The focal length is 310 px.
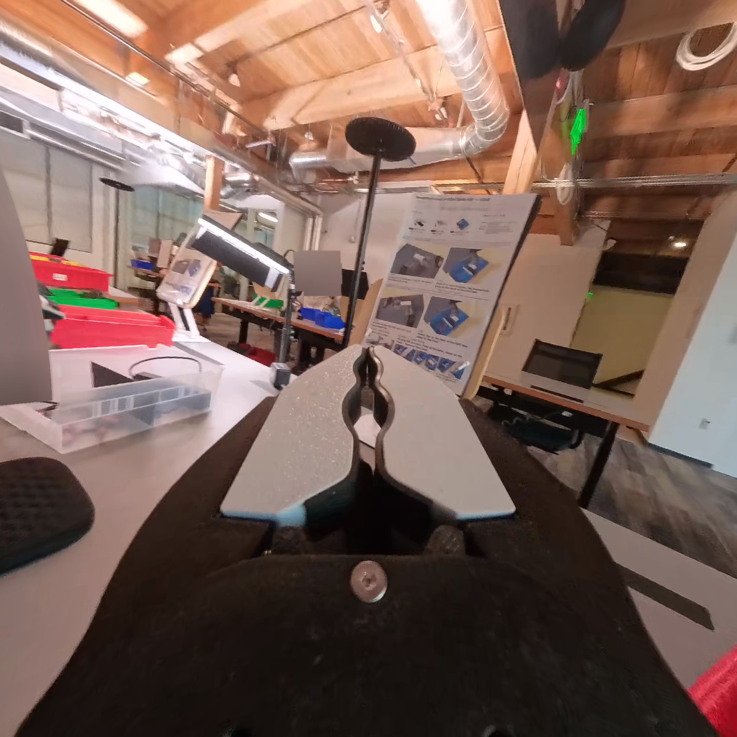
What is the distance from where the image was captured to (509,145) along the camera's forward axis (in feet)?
12.420

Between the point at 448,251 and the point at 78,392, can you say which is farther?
the point at 448,251

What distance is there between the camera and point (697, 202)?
4.314 metres

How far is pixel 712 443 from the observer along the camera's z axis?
3392 mm

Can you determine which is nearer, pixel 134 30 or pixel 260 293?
pixel 260 293

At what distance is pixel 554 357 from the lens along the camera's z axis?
90.35 inches

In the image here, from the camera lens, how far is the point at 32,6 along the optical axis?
322.7 centimetres

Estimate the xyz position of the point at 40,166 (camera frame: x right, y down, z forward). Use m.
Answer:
(-5.188, -3.199, 4.885)

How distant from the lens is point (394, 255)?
764 mm

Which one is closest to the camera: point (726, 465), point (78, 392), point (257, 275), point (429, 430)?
point (429, 430)

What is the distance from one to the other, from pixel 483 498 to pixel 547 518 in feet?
0.042

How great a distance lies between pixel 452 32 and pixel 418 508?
272.8 centimetres

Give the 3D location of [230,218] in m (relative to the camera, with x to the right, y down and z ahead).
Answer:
(-0.580, -0.628, 1.299)

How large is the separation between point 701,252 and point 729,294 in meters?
1.415

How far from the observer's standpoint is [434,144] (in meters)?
3.217

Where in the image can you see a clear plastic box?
(131, 395)

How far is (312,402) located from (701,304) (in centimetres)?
523.1

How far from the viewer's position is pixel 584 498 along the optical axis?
1.804 metres
